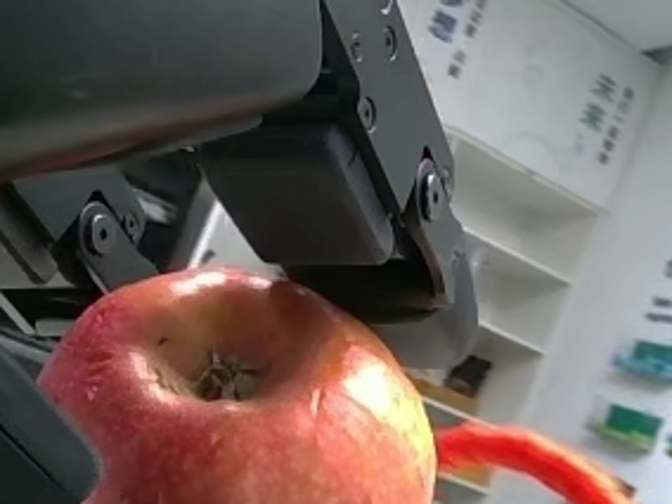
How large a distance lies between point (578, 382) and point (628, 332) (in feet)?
0.830

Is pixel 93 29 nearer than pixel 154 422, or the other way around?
pixel 93 29

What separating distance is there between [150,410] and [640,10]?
369.2cm

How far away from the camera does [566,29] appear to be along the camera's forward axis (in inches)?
142.49

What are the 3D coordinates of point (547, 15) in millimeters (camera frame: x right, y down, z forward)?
(783, -872, 3590)

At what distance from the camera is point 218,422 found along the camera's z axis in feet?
0.392

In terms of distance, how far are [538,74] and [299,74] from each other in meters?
3.602

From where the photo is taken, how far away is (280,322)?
138 mm

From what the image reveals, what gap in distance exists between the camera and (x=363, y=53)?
0.120 metres

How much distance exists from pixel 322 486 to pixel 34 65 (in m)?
0.068

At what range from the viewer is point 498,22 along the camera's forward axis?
11.504ft

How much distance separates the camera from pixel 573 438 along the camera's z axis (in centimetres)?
326.6

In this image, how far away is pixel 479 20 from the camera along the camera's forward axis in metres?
3.476

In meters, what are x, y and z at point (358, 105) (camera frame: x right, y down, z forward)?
(0.003, -0.018, 0.122)

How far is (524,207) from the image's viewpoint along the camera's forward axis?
3773 mm

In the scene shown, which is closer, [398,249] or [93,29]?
[93,29]

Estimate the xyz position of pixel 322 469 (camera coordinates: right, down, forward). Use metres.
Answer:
(-0.002, 0.028, 0.119)

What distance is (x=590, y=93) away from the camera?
364.0 cm

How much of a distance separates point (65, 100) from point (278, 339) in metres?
0.069
